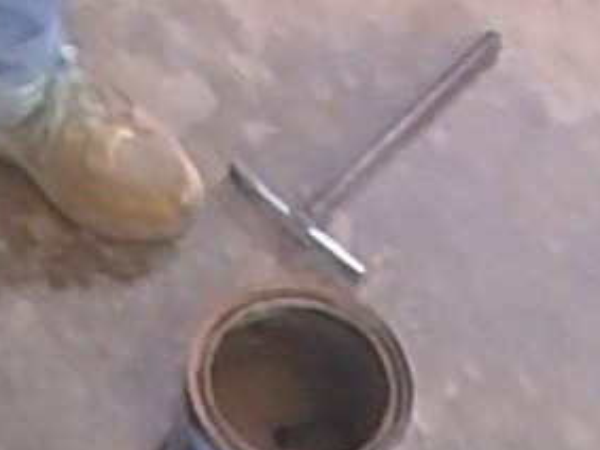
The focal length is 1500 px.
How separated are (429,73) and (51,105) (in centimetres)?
39.9

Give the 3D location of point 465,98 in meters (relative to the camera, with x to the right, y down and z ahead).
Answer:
(0.153, -0.118, 1.440)

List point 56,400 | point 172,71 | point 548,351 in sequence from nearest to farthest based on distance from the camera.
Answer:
point 56,400 < point 548,351 < point 172,71

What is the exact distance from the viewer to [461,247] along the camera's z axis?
1.329 metres

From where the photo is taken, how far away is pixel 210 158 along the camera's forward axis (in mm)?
1343

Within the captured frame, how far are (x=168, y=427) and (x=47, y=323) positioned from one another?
13.4 centimetres

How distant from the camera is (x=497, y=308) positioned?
129.6cm

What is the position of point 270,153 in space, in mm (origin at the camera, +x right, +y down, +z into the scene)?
(-27, -64, 1360)

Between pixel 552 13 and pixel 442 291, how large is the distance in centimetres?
40.4

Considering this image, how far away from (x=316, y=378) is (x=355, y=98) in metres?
0.344

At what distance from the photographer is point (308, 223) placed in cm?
130.4

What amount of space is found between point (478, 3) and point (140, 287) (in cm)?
51.2

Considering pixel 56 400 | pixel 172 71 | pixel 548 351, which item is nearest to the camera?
pixel 56 400

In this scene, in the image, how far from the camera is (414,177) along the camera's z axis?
1376 millimetres

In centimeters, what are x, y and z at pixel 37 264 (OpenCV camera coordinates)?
(-22.0, 3.3, 124.5)

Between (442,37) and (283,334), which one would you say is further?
(442,37)

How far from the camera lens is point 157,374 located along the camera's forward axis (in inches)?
47.30

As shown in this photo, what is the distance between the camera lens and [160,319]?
1259mm

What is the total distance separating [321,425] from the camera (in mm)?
1169

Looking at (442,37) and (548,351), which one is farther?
(442,37)

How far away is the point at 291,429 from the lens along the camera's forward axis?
3.829 feet

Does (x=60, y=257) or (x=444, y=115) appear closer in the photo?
(x=60, y=257)

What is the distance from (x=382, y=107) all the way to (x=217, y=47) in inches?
6.49
